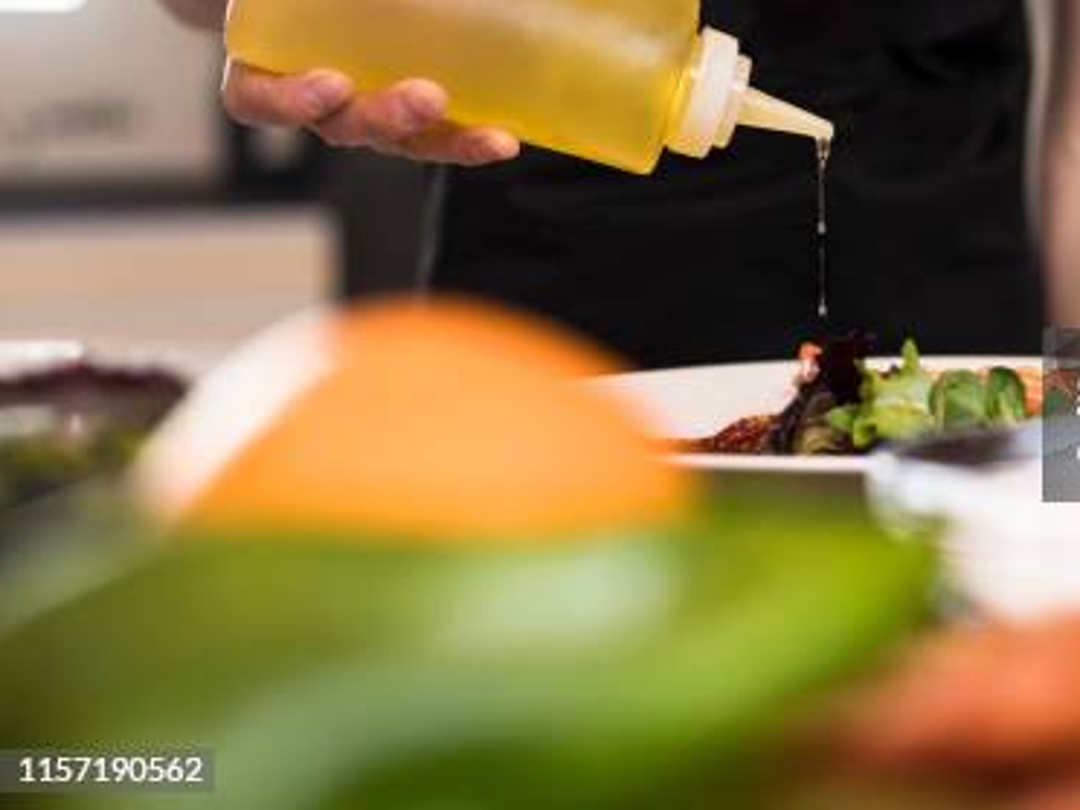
Tell me the width of the bottle cap in the real world. Tell me briefly.
=> It measures about 3.8 cm.
Could you estimate how far the yellow squeeze bottle at (x=492, y=30) is from the camera? Tell me briefly.
=> Around 117.1 cm.
What's the depth to the white plate at (x=750, y=396)? Tell me briefly.
=> It's roughly 125.4 cm from the lens.
